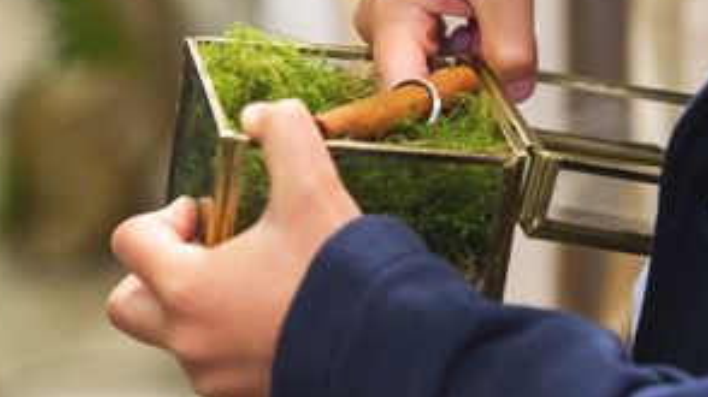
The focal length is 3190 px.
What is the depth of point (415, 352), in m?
0.732
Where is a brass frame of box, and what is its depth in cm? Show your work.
Position in the image: (516, 164)
Edges: (174, 135), (656, 179)
Size in the image = √((656 − 174)² + (179 − 135)²) = 484 px
Actual size ≈ 12.4 cm
Depth = focal length × actual size ÷ size in the image = 3190 × 12.4 ÷ 484 = 81.7 cm
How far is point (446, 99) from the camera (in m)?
0.827
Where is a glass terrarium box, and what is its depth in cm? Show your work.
Position in the image: (429, 162)
Edges: (179, 119), (656, 181)
Size in the image = √((656 − 179)² + (181 − 119)²) = 481 px
Actual size ≈ 12.3 cm
Depth = focal length × actual size ÷ size in the image = 3190 × 12.3 ÷ 481 = 81.6 cm
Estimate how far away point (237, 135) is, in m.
0.774
